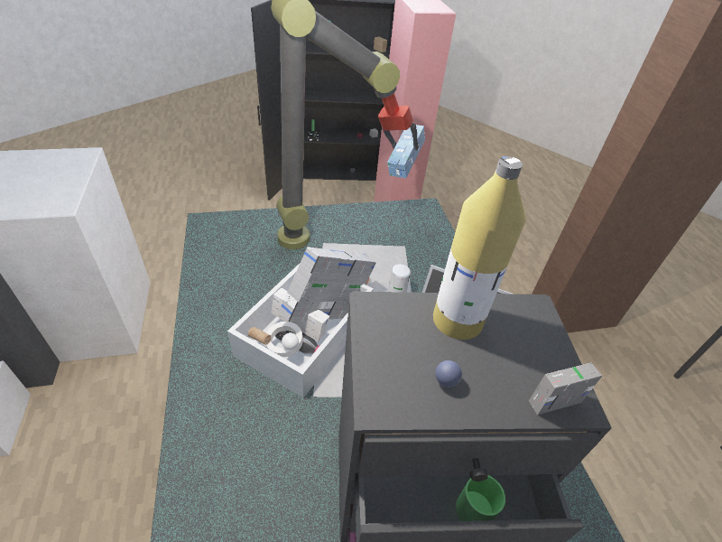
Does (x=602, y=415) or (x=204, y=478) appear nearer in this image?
(x=602, y=415)

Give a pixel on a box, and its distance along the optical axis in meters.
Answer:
(325, 284), 1.297 meters

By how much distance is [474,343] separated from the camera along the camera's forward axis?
2.482 feet

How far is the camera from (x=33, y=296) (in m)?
1.828

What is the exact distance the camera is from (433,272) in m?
1.434

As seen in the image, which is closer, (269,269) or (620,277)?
(269,269)

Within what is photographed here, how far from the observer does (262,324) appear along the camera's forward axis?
1.412 m

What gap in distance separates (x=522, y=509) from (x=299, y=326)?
76.8 centimetres

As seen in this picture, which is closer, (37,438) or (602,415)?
(602,415)

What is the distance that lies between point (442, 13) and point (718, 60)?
1.034 meters

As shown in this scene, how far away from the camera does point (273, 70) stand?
269.1cm

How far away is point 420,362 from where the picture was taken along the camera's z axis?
28.40 inches

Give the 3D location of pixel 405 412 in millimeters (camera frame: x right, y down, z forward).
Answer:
(65, 205, 657)

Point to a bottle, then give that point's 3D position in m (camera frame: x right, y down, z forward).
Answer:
[480, 253], at (0.167, -0.025, 0.631)

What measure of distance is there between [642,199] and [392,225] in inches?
40.52

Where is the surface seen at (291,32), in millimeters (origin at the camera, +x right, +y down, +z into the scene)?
(-185, -640, 1209)

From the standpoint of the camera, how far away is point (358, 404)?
0.660 meters

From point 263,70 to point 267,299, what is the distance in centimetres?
176.0

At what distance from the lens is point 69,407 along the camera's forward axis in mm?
1966
